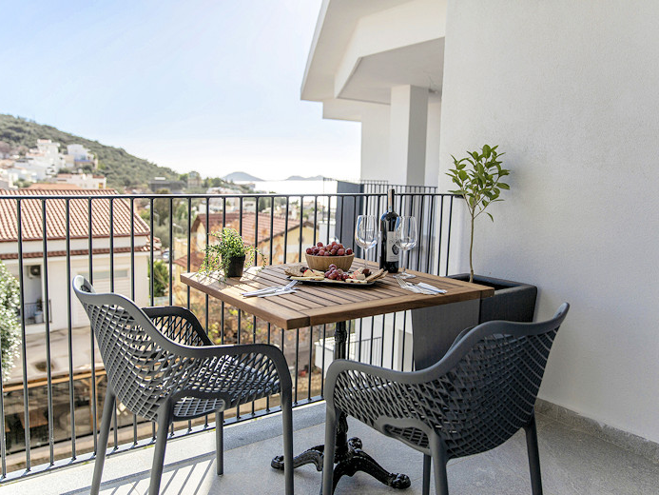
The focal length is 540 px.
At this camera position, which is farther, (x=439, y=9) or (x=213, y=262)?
(x=439, y=9)

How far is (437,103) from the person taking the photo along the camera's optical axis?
12.0 metres

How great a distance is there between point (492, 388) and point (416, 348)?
168 centimetres

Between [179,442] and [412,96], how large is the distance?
8770 mm

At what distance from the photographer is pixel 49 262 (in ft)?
56.3

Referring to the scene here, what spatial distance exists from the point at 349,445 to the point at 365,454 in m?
0.21

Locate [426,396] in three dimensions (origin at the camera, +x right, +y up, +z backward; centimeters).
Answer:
(26, -40, -145)

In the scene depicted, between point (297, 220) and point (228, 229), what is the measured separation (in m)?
21.8

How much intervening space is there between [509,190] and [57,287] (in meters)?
17.5

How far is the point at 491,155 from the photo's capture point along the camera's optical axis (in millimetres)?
3117

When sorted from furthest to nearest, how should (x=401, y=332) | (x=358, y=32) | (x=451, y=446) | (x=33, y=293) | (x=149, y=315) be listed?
(x=33, y=293)
(x=358, y=32)
(x=401, y=332)
(x=149, y=315)
(x=451, y=446)

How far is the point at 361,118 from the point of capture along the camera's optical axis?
14809mm

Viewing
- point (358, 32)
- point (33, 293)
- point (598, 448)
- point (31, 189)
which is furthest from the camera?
point (31, 189)

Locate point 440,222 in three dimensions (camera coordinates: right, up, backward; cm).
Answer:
(75, 17, -361)

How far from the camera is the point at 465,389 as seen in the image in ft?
4.67

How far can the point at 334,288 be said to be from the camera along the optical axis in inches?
78.4

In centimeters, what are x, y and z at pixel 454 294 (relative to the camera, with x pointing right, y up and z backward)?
(45, -17, -195)

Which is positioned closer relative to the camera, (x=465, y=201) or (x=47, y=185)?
(x=465, y=201)

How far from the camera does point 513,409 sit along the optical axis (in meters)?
1.57

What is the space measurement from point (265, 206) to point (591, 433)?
25865mm

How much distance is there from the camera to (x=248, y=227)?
20.0m

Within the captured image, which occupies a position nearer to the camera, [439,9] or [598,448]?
[598,448]

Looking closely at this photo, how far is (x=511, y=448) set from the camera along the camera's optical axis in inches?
98.2
